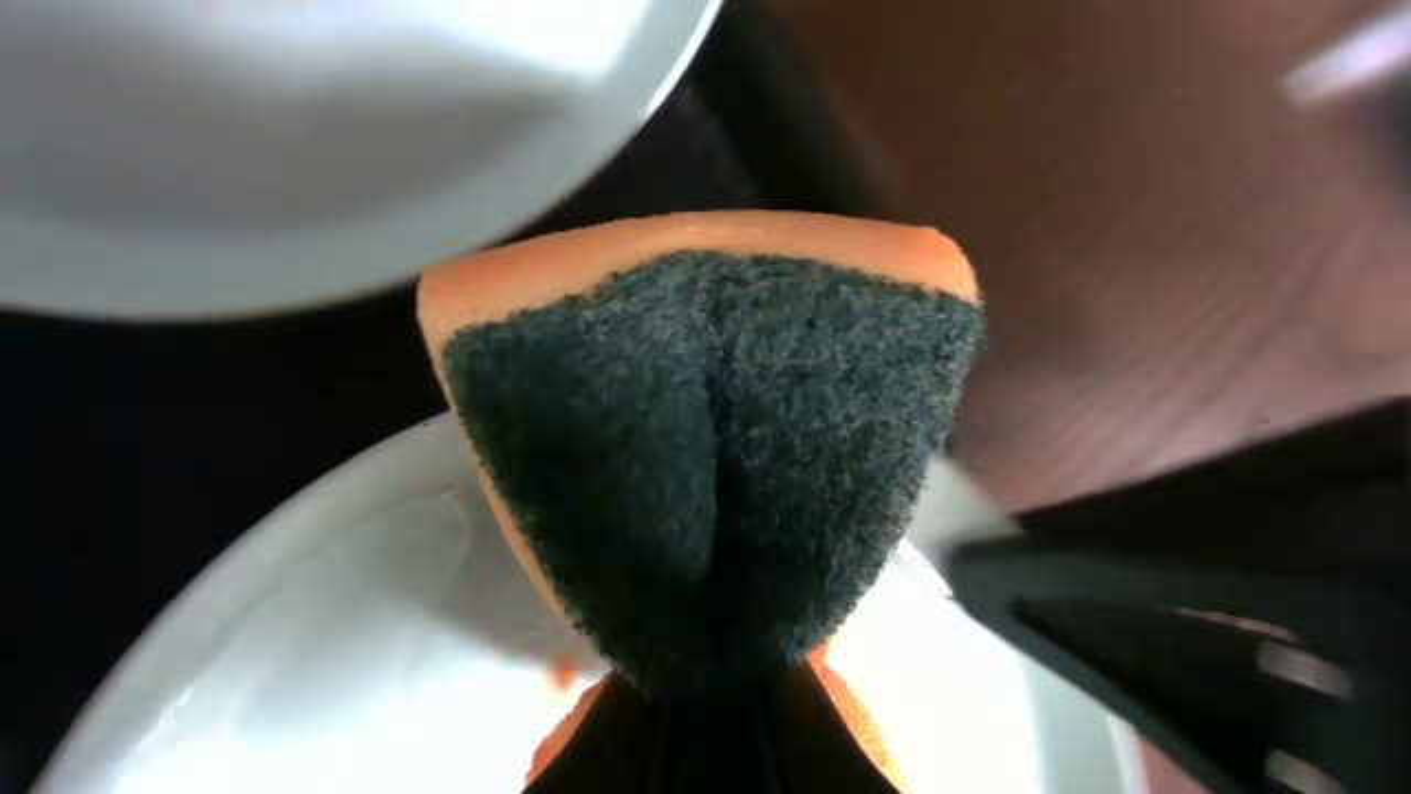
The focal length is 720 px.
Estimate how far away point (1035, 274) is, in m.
0.215
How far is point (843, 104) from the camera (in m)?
0.187
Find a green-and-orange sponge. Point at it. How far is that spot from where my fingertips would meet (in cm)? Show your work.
Where the fingertips would meet: pixel (703, 652), depth ≈ 9.5 cm
Green-and-orange sponge: pixel (717, 442), depth ≈ 6.7 cm
Forward = object depth - fingertip depth = 6.7 - 9.5 = -2.8 cm
Right of the fingertips ≈ 0.2 cm
Down from the fingertips ≈ -3.0 cm
Distance = sqrt(forward^2 + right^2 + down^2) = sqrt((-2.8)^2 + 0.2^2 + (-3.0)^2) = 4.1 cm
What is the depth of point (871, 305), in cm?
7.0
